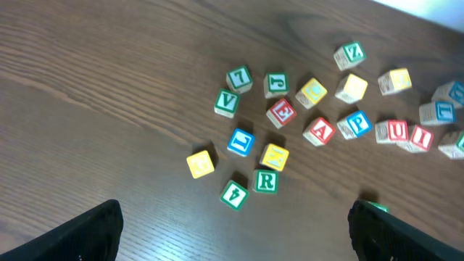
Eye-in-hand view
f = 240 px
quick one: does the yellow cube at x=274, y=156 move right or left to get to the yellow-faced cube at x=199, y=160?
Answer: Left.
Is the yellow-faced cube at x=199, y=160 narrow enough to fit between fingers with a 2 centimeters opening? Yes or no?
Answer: No.
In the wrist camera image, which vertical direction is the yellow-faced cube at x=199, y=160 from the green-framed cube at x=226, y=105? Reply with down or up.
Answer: Down.
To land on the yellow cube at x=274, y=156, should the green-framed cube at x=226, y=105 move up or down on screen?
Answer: Down.
